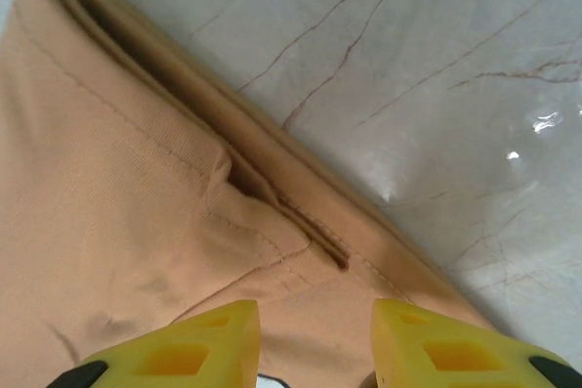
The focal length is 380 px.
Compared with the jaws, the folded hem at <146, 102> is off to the left.
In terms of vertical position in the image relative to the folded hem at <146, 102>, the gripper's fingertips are further down.
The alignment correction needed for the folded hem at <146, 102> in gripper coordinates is 3.5 cm to the left and 5.1 cm up.
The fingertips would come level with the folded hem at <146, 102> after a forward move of 1 centimeter.
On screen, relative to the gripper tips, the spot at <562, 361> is lower.
